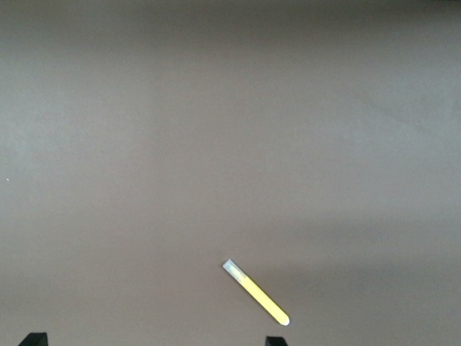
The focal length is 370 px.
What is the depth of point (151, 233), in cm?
54.4
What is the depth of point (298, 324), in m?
0.558
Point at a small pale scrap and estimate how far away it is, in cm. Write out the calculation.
Position in the image: (230, 266)
Edge pixels: (226, 262), (287, 323)
Size in pixels = sqrt((287 - 226)^2 + (323 - 262)^2) = 86 px
Physical size ≈ 13.4 cm
Depth = focal length * physical size / size in pixels = 370 * 13.4 / 86 = 57.7 cm
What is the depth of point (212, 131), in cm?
52.6
